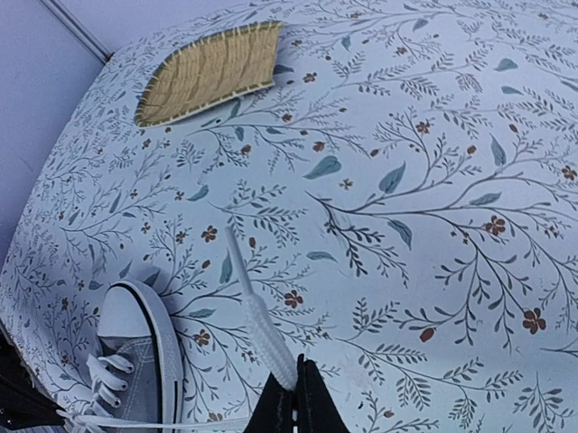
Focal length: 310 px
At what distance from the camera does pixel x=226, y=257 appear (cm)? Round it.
26 centimeters.

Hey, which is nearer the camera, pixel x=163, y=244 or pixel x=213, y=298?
Pixel x=213, y=298.

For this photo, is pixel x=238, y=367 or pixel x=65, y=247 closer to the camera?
Pixel x=238, y=367.

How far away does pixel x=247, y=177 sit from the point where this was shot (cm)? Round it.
29 centimeters.

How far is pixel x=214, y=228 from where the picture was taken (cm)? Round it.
28 centimeters.

